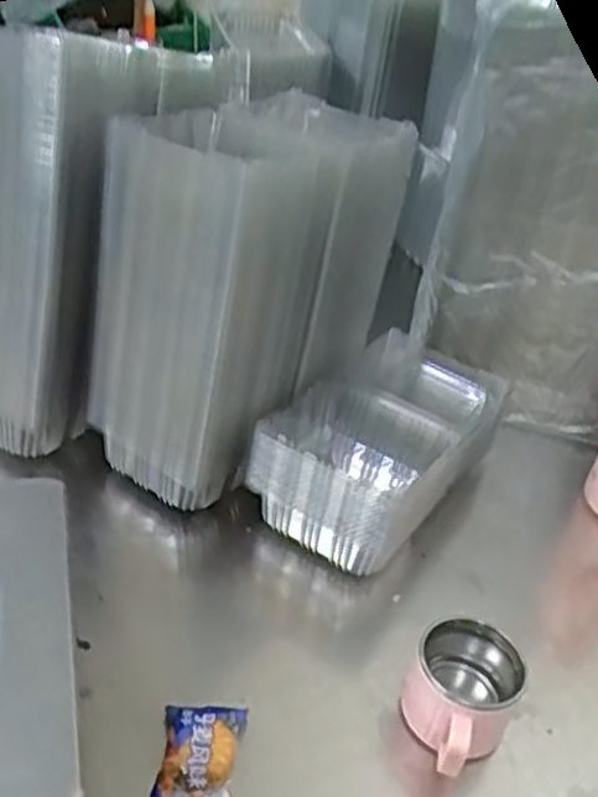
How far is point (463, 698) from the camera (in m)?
0.471
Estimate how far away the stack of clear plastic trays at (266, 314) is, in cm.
66.5
